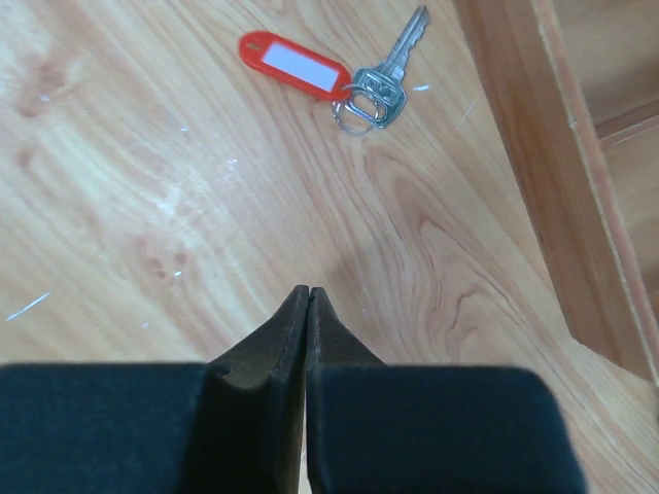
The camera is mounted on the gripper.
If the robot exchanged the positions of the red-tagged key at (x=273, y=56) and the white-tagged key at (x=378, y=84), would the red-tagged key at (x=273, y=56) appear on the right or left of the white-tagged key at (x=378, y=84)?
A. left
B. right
B
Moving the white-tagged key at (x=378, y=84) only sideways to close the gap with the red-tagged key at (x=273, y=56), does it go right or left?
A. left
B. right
A
